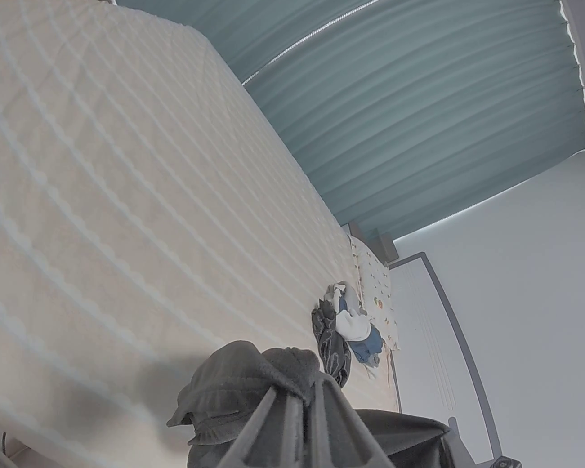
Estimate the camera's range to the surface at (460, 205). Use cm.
Approximately 171 cm.
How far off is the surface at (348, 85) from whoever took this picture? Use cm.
Approximately 136 cm.
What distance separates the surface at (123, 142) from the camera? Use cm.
Approximately 36 cm.
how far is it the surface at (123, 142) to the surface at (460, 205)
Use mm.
Approximately 2196 mm.
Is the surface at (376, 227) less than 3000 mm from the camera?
Yes.
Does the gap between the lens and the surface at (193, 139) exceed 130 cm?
No.
